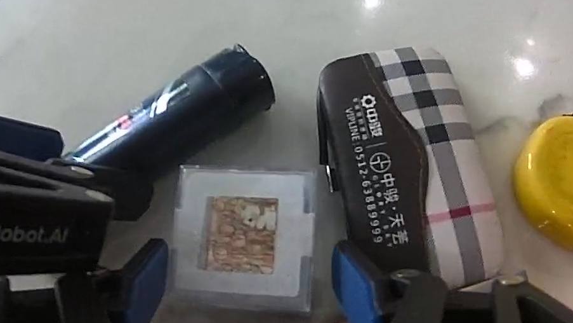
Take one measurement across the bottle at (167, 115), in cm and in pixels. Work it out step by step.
Real size ≈ 3.0 cm
Edge pixels: (153, 93), (192, 155)
Apparent size = √((192 − 153)² + (155 − 93)²) = 73 px
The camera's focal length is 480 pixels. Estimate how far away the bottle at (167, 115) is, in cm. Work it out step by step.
Depth = focal length × real size ÷ apparent size = 480 × 3.0 ÷ 73 = 19.7 cm
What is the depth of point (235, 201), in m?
0.13
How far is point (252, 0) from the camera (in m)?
0.25
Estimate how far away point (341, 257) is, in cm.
12.4
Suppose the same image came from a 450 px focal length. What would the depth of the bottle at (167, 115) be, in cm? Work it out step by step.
Depth = focal length × real size ÷ apparent size = 450 × 3.0 ÷ 73 = 18.5 cm
